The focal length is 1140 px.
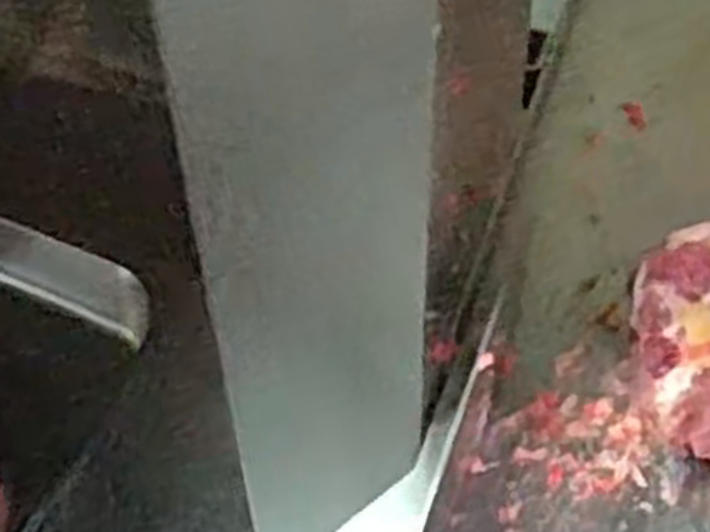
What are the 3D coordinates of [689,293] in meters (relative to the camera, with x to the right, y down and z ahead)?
(0.103, 0.009, 0.350)

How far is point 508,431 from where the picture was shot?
0.358 m

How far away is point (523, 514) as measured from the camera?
339 millimetres

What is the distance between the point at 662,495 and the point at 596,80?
7.16 inches

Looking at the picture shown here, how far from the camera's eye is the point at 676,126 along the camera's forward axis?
1.451 feet

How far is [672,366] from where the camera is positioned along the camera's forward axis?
342 millimetres

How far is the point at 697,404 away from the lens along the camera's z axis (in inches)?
13.21

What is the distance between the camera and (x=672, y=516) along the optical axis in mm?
338

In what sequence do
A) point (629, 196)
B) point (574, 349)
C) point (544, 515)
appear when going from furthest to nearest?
point (629, 196)
point (574, 349)
point (544, 515)

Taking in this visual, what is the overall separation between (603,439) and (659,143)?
0.456 feet

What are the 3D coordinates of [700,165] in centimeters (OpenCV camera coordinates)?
(13.2, -3.9, 43.4)

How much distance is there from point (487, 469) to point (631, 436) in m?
0.046

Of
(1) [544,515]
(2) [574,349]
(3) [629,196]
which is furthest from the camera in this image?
(3) [629,196]

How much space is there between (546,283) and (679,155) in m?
0.086

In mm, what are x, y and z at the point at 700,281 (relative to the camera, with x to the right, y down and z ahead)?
(107, 5, 351)

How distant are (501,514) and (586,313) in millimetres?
82

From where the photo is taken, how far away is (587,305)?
0.388 m

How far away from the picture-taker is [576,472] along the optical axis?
347 mm

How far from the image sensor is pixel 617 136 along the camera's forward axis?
0.443 m

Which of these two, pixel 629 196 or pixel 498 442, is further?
pixel 629 196

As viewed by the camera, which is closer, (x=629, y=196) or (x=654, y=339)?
(x=654, y=339)
